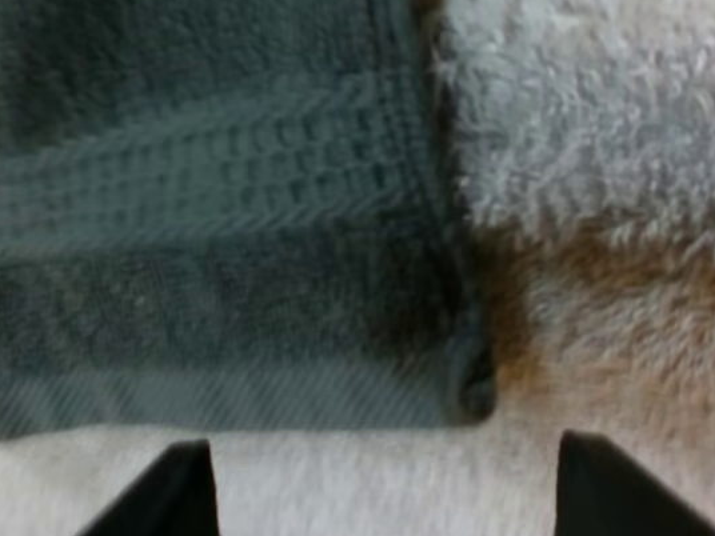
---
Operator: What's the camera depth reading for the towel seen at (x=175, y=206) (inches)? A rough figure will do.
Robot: around 7 in
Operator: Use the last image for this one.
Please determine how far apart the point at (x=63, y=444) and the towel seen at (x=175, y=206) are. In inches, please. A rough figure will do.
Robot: around 4 in
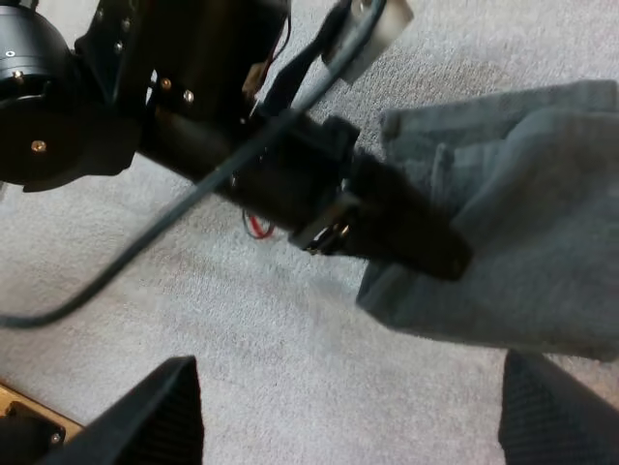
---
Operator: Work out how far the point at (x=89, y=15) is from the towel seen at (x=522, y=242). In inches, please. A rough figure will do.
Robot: around 21 in
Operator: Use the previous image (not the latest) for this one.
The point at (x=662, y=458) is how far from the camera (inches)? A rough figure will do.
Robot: around 6 in
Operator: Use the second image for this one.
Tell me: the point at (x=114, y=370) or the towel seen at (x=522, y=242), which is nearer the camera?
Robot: the towel seen at (x=522, y=242)
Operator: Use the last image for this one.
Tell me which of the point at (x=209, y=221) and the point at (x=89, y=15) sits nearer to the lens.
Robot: the point at (x=209, y=221)
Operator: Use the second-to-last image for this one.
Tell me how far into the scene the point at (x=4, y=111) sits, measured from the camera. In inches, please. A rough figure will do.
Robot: around 7 in
